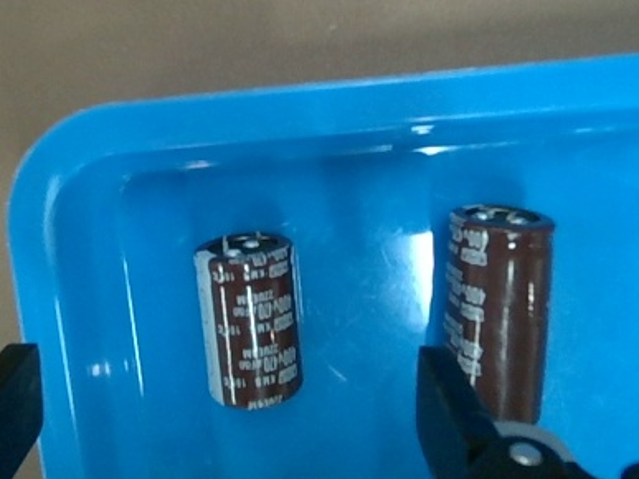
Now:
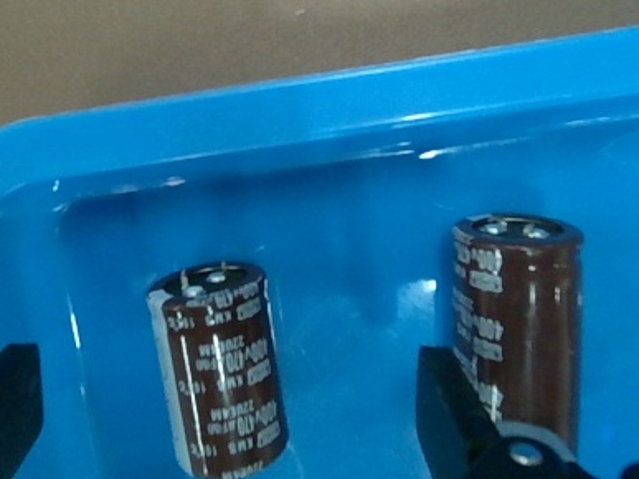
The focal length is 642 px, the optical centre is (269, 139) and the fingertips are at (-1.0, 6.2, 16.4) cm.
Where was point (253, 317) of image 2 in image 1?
[281, 277]
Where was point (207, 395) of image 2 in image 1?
[240, 337]
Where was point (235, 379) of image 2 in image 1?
[264, 325]
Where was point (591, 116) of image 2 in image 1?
[570, 127]
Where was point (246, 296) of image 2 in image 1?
[277, 258]
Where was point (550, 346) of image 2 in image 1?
[523, 312]
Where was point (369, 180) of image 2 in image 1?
[382, 170]
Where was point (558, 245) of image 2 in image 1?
[535, 230]
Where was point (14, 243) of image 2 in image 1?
[88, 204]
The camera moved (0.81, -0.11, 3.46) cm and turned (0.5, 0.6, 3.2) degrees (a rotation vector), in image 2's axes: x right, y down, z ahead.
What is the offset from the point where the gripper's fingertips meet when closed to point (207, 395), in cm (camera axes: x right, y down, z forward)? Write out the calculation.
Match in image 1: (240, 337)
Lens distortion: small
With the camera's turn undone = (240, 337) rotated by (-0.5, -0.6, -3.2) degrees = (244, 345)
Shift in y = 345 - 395 = -50 px
Pixels from centre = 345 - 139 = 206 px
Depth = (focal length · move down - pixels from centre · move ahead) / shift = (642 · (-0.11) - 206 · 3.46) / (-50) = (-70.62 - 712.76) / (-50) = -783.38 / (-50) = 15.7 cm
Right of the camera = (x - centre x) · depth / focal length = (207 - 269) · 15.7 / 642 = -1.5 cm
Down from the camera = (y - centre y) · depth / focal length = (395 - 139) · 15.7 / 642 = 6.3 cm
Offset = (right, down, depth) - fingertips = (-1.5, 6.3, 15.7) - (-1.0, 6.2, 16.4) = (-0.5, 0.1, -0.7) cm
Between the fingers? yes
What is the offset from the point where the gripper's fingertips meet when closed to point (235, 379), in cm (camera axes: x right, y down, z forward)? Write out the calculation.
Match in image 1: (264, 325)
Lens distortion: small
With the camera's turn undone = (264, 325) rotated by (-0.5, -0.6, -3.2) degrees = (268, 331)
Shift in y = 331 - 379 = -48 px
Pixels from centre = 331 - 139 = 192 px
Depth = (focal length · move down - pixels from centre · move ahead) / shift = (642 · (-0.11) - 192 · 3.46) / (-48) = (-70.62 - 664.32) / (-48) = -734.94 / (-48) = 15.3 cm
Right of the camera = (x - centre x) · depth / focal length = (235 - 269) · 15.3 / 642 = -0.8 cm
Down from the camera = (y - centre y) · depth / focal length = (379 - 139) · 15.3 / 642 = 5.7 cm
Offset = (right, down, depth) - fingertips = (-0.8, 5.7, 15.3) - (-1.0, 6.2, 16.4) = (0.2, -0.5, -1.1) cm
Between the fingers? yes
